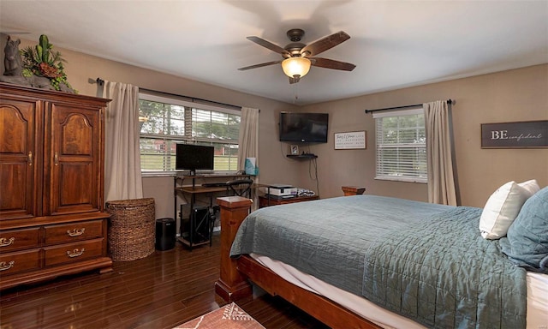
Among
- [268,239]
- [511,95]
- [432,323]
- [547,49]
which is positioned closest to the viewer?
[432,323]

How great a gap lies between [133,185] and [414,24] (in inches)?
141

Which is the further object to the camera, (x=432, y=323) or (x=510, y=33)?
(x=510, y=33)

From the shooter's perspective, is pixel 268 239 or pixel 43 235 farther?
pixel 43 235

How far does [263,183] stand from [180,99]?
2.12 metres

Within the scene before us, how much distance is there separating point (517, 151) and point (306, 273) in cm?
342

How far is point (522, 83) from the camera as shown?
3139mm

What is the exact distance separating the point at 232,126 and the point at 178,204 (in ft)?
5.22

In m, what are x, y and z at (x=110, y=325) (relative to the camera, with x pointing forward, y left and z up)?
(1.77, 1.15, -1.13)

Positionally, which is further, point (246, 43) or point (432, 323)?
point (246, 43)

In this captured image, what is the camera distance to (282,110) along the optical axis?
17.1 ft

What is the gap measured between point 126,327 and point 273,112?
4.09m

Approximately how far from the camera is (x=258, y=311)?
1.96 meters

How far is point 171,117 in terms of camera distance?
3734mm

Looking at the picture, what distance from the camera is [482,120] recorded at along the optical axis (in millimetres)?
3432

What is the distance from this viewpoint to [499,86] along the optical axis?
10.8 feet

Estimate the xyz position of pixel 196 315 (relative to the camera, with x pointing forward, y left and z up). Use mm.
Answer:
(1888, 581, -1134)

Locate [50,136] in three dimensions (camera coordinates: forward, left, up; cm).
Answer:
(241, 214, 27)

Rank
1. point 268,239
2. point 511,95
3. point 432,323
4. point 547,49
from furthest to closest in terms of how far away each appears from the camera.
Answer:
point 511,95
point 547,49
point 268,239
point 432,323

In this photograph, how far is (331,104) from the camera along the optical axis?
505 centimetres

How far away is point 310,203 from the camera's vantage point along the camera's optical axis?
249 cm

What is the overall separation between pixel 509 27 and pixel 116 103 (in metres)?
4.23

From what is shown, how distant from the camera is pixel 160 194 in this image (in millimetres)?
3598
